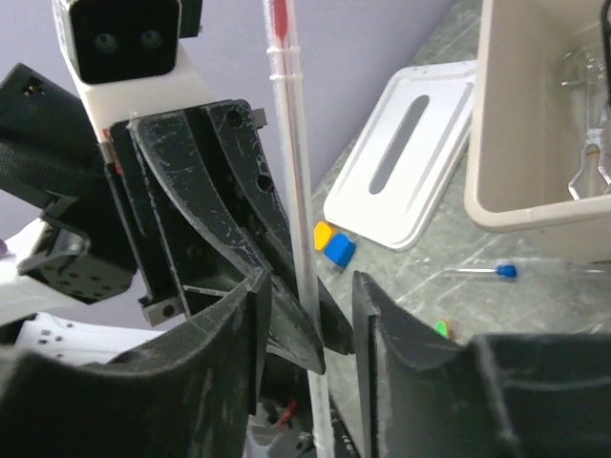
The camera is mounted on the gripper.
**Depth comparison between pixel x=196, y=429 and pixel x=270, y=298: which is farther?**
pixel x=270, y=298

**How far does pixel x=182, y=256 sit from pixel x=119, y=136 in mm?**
approx 57 mm

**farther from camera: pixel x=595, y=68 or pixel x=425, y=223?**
Pixel x=425, y=223 lies farther out.

